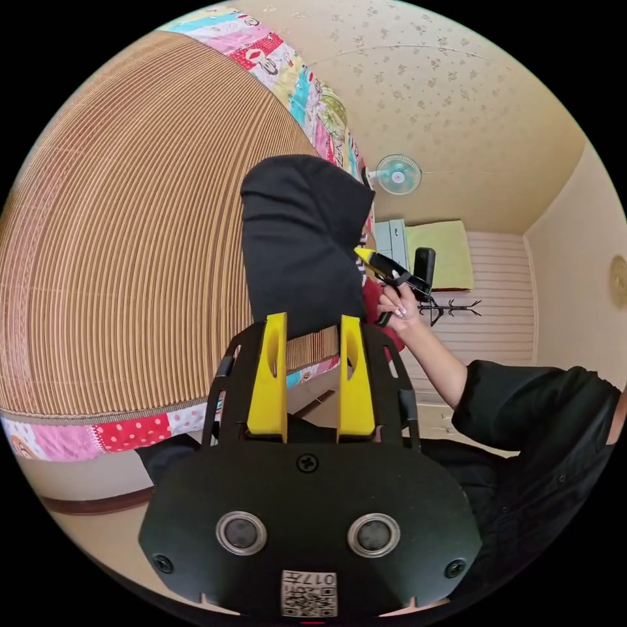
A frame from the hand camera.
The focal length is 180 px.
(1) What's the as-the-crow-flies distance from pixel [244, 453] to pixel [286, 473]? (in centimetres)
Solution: Close to 1.5 cm.
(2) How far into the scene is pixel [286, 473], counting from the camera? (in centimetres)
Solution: 4.2 cm from the camera.
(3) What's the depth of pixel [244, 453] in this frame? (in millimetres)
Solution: About 47 mm from the camera.
